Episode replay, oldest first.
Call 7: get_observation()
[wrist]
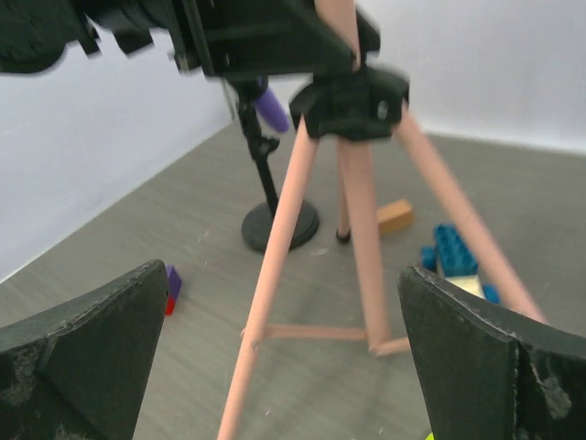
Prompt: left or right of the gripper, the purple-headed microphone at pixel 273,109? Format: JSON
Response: {"value": "left"}

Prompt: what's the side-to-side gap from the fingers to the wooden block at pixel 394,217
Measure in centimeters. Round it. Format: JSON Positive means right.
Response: {"right_cm": 14}

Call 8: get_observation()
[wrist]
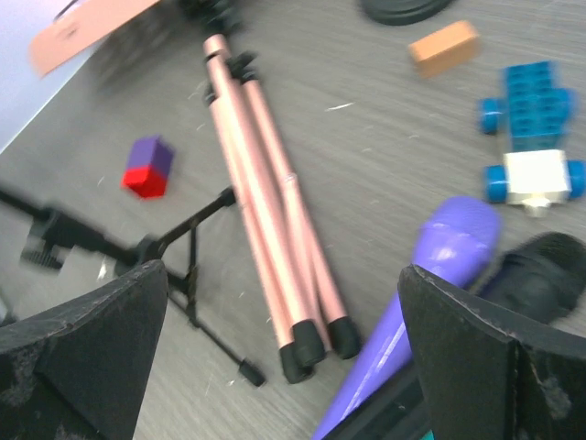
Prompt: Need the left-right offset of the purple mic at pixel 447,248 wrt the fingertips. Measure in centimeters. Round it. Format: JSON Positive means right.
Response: {"right_cm": 11}

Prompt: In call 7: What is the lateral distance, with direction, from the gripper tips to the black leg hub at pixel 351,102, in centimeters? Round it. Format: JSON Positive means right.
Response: {"right_cm": 3}

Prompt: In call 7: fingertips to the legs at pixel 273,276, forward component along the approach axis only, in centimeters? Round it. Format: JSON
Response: {"value_cm": 6}

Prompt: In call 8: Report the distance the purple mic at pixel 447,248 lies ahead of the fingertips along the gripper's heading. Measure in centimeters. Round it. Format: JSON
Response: {"value_cm": 7}

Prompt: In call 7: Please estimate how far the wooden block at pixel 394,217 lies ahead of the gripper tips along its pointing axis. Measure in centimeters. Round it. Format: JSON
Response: {"value_cm": 25}

